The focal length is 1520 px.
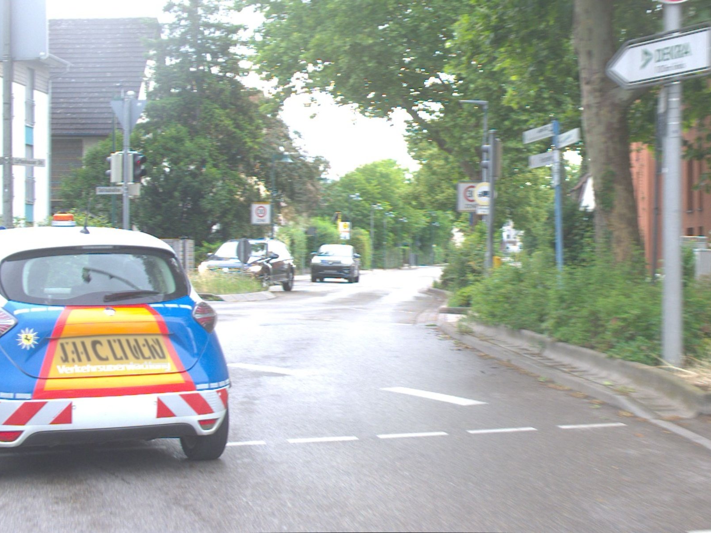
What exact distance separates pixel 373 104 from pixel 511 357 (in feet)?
92.4

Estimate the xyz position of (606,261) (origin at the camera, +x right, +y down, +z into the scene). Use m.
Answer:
(2.71, -0.05, 16.44)

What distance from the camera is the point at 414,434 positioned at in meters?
11.0

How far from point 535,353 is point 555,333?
65 cm

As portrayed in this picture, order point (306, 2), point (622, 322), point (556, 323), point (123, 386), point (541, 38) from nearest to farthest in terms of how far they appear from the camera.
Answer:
point (123, 386)
point (622, 322)
point (556, 323)
point (541, 38)
point (306, 2)

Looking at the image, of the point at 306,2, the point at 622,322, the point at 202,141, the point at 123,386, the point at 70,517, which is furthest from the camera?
the point at 202,141

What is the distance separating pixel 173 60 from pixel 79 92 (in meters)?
4.59

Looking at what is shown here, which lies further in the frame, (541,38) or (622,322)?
(541,38)

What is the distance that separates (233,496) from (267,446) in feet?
5.37

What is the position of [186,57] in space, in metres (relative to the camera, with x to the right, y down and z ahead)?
(-7.31, -9.01, 66.00)

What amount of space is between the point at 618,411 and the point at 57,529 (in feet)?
19.0

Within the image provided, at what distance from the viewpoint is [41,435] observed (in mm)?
8708

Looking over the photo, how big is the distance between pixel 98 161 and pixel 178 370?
56.8m

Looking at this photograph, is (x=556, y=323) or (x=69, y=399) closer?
(x=69, y=399)

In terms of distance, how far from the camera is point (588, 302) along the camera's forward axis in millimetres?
15746

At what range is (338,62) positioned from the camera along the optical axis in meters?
46.7

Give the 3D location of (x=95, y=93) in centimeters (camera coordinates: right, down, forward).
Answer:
(-1147, -760, 6724)

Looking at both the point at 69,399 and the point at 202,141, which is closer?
the point at 69,399

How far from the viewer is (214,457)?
365 inches

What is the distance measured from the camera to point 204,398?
29.5 ft

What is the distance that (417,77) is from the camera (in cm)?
4580

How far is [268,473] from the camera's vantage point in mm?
9313

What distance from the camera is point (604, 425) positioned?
1130 cm
